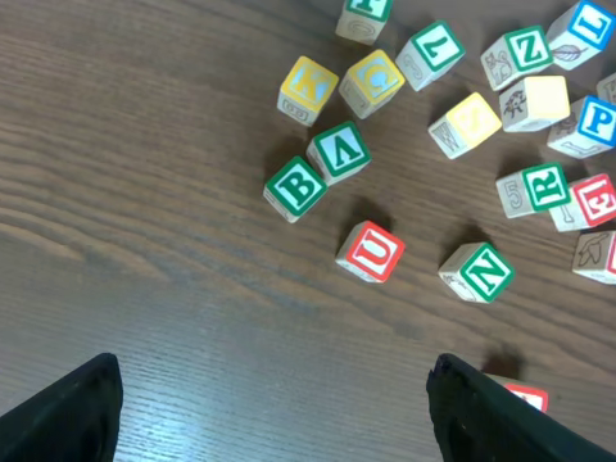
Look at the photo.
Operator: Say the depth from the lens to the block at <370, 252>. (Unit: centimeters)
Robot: about 26.7 cm
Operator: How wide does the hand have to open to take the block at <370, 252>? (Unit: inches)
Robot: about 1.3 in
